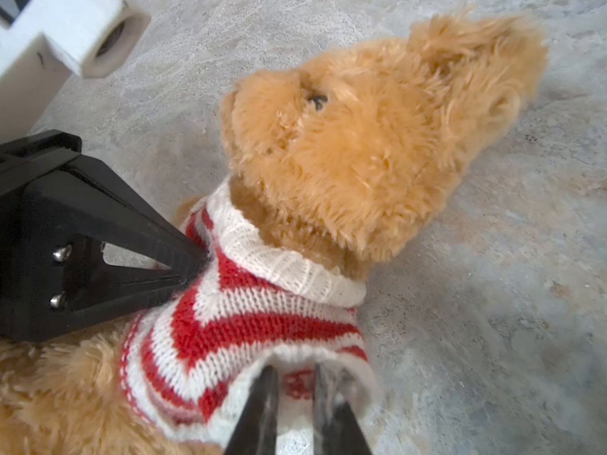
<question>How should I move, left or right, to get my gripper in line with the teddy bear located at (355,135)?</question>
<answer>Right</answer>
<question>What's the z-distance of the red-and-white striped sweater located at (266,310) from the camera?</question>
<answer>4.6 inches</answer>
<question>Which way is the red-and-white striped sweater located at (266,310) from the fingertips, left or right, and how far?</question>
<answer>Left by 0.3 inches</answer>
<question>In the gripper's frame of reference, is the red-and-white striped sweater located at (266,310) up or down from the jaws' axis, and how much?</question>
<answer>Up by 0.1 inches</answer>
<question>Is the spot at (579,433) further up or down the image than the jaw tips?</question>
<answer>Down</answer>
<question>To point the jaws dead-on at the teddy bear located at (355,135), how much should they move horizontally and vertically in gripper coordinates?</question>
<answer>Right by 1.1 inches, up by 2.0 inches</answer>
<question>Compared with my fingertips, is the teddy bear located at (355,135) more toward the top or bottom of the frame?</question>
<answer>Top</answer>
